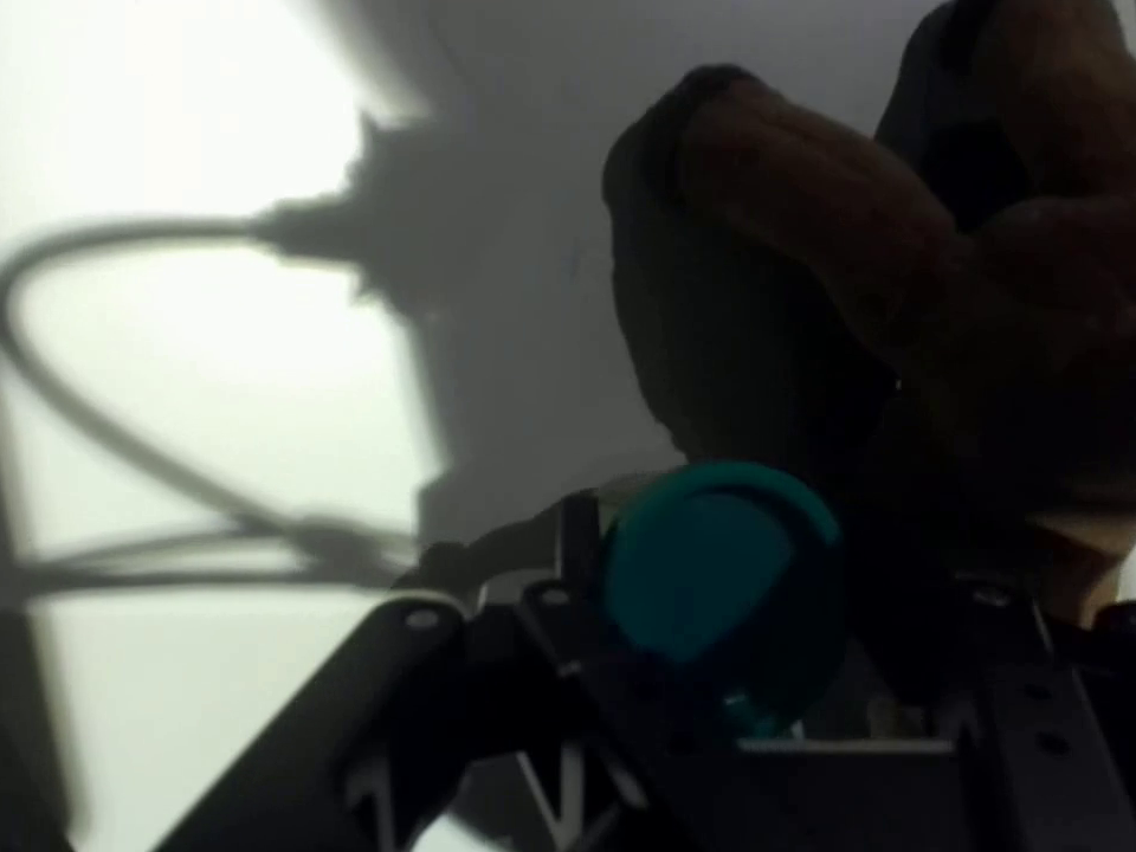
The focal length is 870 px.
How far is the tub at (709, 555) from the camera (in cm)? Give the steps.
Physical span ≈ 4.9 cm
Opposite edges: (631, 500), (839, 661)
Span in pixels = √((839 - 631)² + (661 - 500)²) = 263 px
Depth = focal length × physical span / span in pixels = 870 × 4.9 / 263 = 16.2 cm
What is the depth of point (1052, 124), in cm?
16.2
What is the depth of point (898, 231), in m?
0.156
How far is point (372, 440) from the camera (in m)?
0.218
